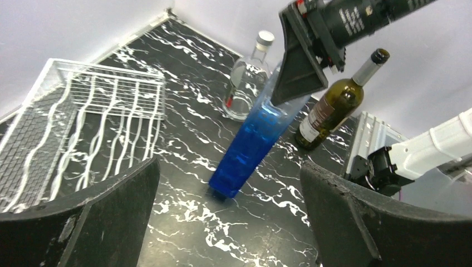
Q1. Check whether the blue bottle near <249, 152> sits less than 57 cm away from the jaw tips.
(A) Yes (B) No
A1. (A) Yes

